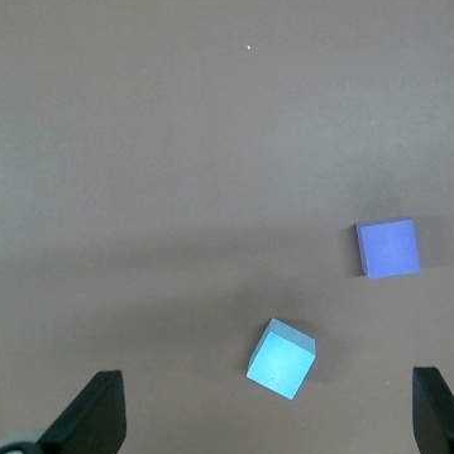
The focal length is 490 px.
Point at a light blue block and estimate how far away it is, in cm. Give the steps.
Location: (282, 358)
Edge pixels: (268, 387), (297, 330)
Apparent size = √((297 - 268)² + (387 - 330)²) = 64 px
Actual size ≈ 7.3 cm
Depth = focal length × actual size / apparent size = 490 × 7.3 / 64 = 55.9 cm
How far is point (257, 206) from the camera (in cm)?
60.8
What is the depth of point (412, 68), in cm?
60.2
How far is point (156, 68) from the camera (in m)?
0.601
